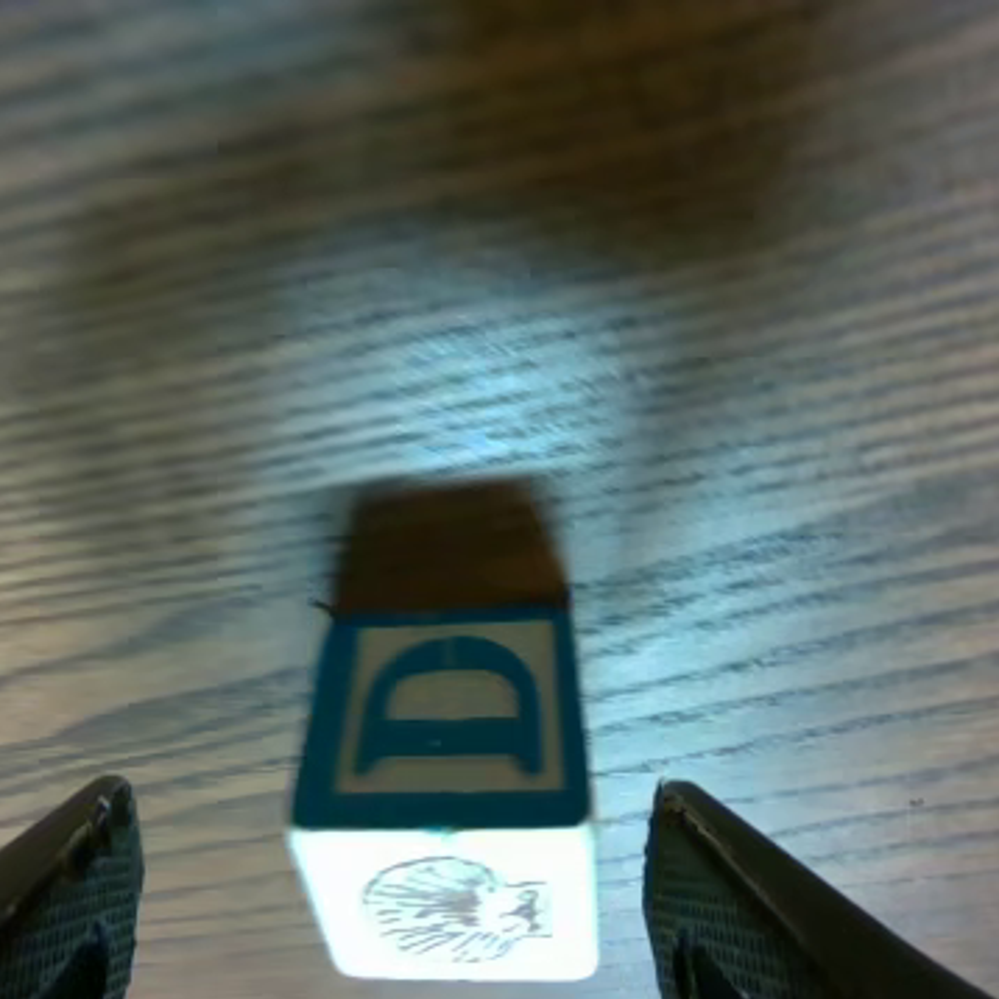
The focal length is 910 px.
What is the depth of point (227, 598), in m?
0.111
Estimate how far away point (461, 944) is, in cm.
9.6
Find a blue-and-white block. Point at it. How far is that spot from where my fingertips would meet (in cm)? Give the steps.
Where the fingertips would meet: pixel (386, 830), depth ≈ 9.5 cm
Blue-and-white block: pixel (442, 838), depth ≈ 8.7 cm
Forward = object depth - fingertip depth = 8.7 - 9.5 = -0.8 cm
Right of the fingertips ≈ 0.5 cm
Down from the fingertips ≈ -0.2 cm
Straight-line distance = √(forward² + right² + down²) = √((-0.8)² + 0.5² + (-0.2)²) = 1.0 cm
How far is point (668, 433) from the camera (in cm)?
9.2
